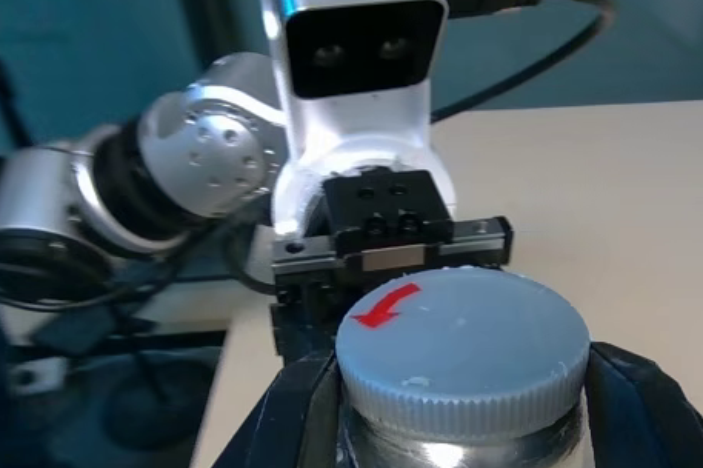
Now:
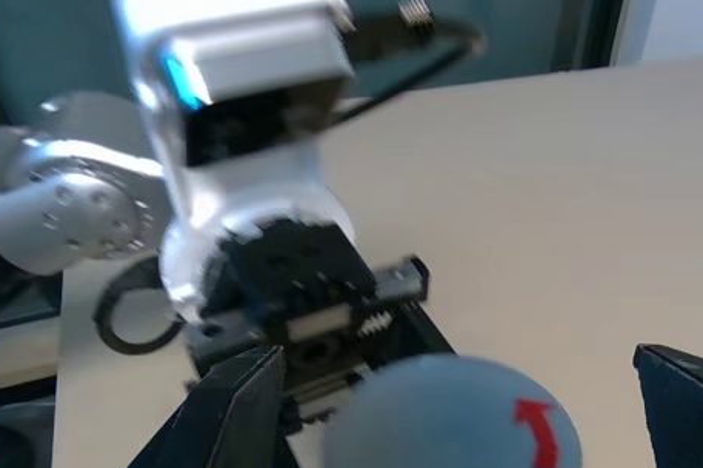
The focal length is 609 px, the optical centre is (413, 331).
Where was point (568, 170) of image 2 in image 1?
out of view
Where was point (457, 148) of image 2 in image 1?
[645, 163]
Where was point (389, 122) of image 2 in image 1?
[580, 131]
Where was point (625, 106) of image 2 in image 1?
out of view
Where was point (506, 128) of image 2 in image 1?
out of view
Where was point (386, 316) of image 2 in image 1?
hidden
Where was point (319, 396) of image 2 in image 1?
hidden
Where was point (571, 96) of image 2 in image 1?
out of view
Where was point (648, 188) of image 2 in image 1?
out of view
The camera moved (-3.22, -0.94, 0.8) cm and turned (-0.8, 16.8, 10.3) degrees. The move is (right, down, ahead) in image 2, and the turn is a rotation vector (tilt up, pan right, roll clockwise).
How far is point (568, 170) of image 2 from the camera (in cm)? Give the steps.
In image 1: out of view, so can't triangulate
Depth ≈ 62.3 cm
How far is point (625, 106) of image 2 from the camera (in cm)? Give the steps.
In image 1: out of view, so can't triangulate
Depth ≈ 74.8 cm
